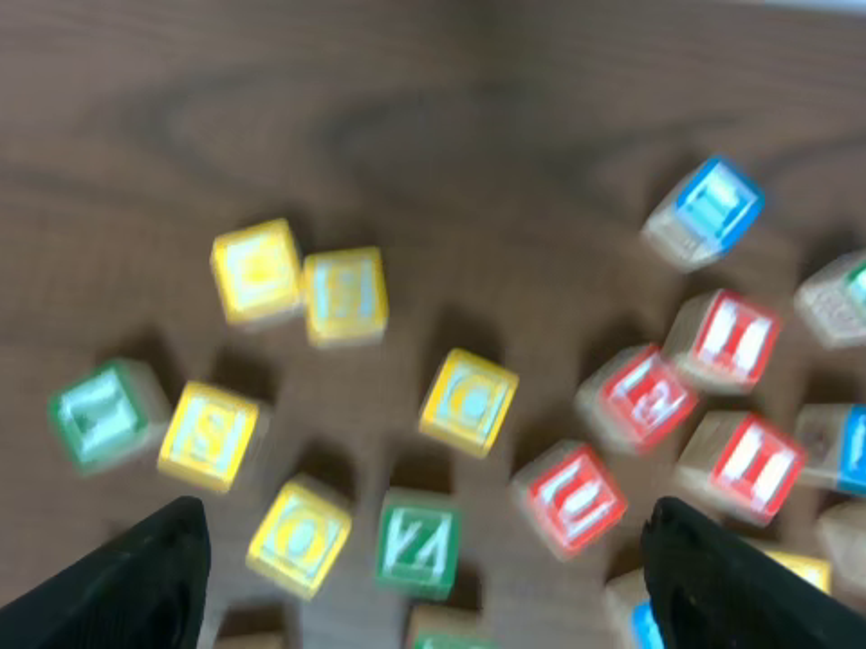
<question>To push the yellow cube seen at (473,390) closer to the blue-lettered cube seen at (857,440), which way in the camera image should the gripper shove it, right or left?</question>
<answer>right</answer>
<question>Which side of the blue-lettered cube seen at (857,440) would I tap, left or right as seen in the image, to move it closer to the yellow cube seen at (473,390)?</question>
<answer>right</answer>
